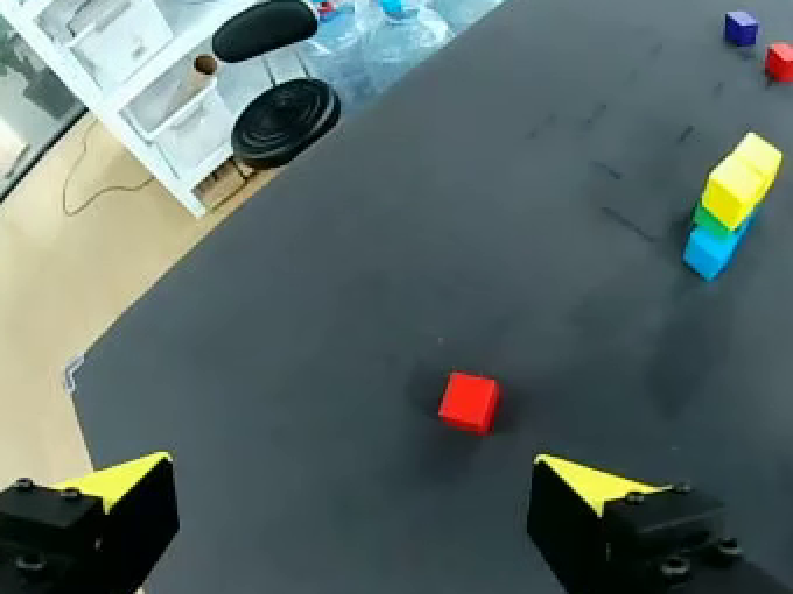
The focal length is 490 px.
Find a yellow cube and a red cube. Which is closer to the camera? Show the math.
Yellow cube: pixel (733, 189), depth ≈ 23.2 cm
Red cube: pixel (469, 401), depth ≈ 30.0 cm
Comparison: 23.2 < 30.0
Closer: yellow cube
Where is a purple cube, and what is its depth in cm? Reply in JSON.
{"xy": [733, 17], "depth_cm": 36.3}
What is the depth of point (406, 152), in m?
0.466
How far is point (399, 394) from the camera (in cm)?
35.1
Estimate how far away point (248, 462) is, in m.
0.367
